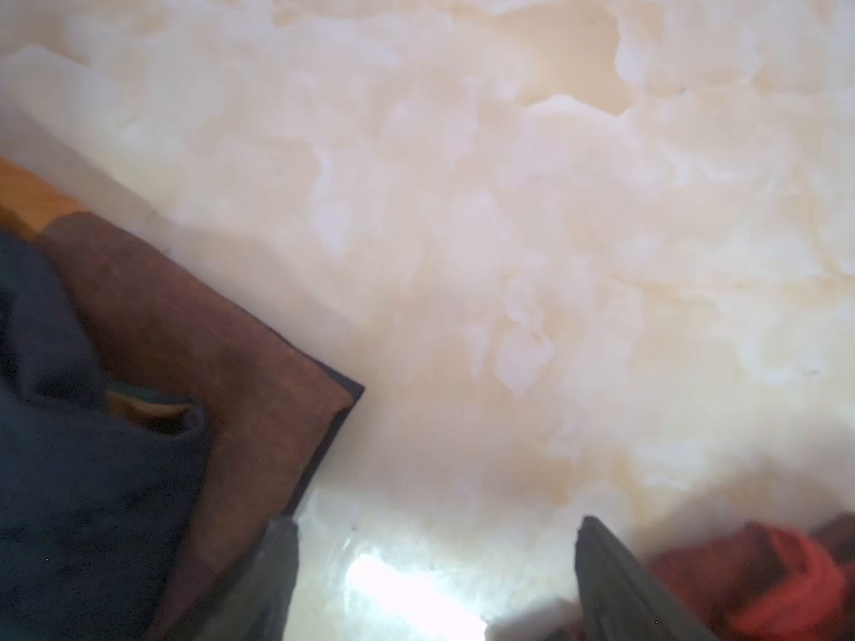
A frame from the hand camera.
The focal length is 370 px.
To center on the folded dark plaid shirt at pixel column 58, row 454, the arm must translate left.
